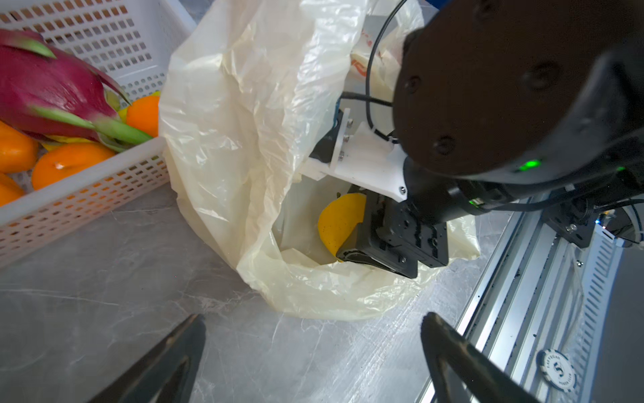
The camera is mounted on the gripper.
Should someone push the pink dragon fruit @ (52, 93) rightward, as the camera sees it, to bring it within the gripper's reach?
1: no
2: yes
-> 2
If air were blown at the pink dragon fruit @ (52, 93) from the photo's middle outward, which way would the pink dragon fruit @ (52, 93) be pushed, left or right?
1: left
2: right
-> 1
